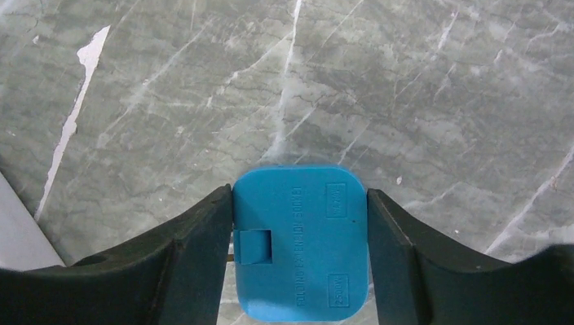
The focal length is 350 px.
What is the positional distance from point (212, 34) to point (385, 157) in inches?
3.69

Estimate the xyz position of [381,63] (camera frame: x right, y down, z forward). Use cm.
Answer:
(4.1, -4.3, 15.0)

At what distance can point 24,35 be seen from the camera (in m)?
0.17

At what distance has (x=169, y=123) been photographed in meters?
0.16

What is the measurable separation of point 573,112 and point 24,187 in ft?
0.83

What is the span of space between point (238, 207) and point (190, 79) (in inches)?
2.44

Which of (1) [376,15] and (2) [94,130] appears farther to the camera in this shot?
(2) [94,130]

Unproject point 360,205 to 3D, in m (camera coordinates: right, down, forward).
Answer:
(0.029, 0.017, 0.139)

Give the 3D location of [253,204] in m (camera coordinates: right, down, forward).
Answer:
(-0.013, 0.017, 0.145)

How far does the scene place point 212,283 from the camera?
11.6 cm

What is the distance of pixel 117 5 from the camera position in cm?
16.1

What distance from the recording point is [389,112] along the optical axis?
0.15 meters

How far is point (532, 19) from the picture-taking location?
14.0cm

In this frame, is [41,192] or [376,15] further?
[41,192]

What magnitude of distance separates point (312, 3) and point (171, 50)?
0.07 metres

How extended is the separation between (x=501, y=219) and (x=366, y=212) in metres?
0.07

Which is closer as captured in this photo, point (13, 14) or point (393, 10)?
point (393, 10)

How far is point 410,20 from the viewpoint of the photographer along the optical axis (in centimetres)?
14.7

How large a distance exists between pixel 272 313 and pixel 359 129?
0.281 ft

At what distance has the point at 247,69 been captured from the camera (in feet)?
0.52

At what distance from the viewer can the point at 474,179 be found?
0.15 metres
